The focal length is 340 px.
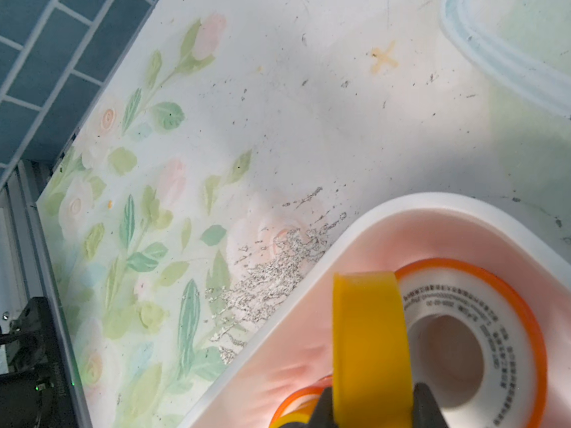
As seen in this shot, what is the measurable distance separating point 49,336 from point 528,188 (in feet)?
1.48

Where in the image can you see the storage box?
(434,204)

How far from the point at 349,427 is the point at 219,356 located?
208 millimetres

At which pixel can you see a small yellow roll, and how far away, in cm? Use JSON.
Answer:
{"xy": [368, 337], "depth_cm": 8.0}

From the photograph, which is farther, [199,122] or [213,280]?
[199,122]

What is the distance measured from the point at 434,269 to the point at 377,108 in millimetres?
125

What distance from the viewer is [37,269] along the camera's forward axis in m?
0.47

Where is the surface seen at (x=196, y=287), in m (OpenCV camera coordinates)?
(-0.066, 0.055, 0.296)

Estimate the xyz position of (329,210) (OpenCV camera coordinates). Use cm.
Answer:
(3.1, -0.2, 22.6)

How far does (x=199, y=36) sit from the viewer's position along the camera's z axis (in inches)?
14.12

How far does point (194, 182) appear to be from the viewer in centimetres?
32.1

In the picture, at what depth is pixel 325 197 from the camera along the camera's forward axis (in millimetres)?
230

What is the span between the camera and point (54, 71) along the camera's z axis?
0.51 m

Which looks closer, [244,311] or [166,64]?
[244,311]

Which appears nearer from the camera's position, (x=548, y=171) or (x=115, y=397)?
(x=548, y=171)

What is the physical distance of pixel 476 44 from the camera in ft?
0.59

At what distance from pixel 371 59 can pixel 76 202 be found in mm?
371

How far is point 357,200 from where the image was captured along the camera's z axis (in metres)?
0.21

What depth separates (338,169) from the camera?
22.7 cm
